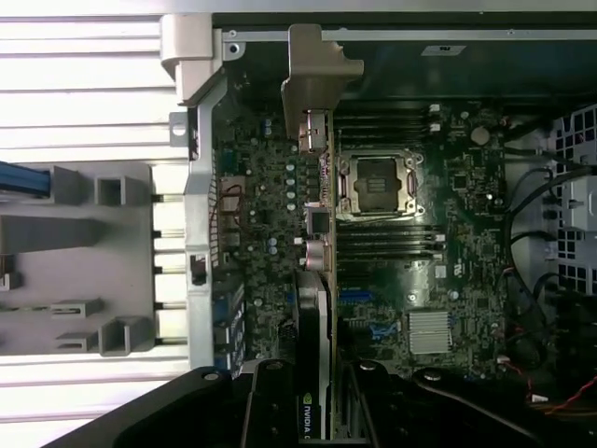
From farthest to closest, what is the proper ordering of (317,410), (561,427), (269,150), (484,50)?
(269,150) > (484,50) > (317,410) > (561,427)

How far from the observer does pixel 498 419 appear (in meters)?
0.08

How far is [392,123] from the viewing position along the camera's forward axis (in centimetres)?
39.9

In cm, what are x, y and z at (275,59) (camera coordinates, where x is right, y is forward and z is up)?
(-1.7, 28.1, 13.0)

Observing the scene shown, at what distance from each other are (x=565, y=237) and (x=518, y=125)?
0.14m

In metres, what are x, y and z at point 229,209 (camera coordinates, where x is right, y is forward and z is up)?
(-0.069, 0.368, 0.019)

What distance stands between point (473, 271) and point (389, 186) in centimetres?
13.4

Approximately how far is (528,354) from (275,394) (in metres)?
0.42

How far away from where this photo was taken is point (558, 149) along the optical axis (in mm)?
411

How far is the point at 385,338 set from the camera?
0.40 metres

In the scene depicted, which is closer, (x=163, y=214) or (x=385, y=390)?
(x=385, y=390)

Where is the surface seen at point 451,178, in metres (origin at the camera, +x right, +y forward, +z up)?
(0.169, 0.404, 0.055)

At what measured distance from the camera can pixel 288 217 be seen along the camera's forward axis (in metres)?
0.40

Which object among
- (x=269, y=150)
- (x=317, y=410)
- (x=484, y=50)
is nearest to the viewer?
(x=317, y=410)

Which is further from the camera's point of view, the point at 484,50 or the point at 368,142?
the point at 368,142

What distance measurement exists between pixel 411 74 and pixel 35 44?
0.41 m

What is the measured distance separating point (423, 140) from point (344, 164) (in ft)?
0.30

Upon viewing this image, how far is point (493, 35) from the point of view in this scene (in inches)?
9.86

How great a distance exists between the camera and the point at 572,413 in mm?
338

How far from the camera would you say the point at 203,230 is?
0.800 feet

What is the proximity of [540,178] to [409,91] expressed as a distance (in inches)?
7.44

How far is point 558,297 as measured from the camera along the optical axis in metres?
0.36
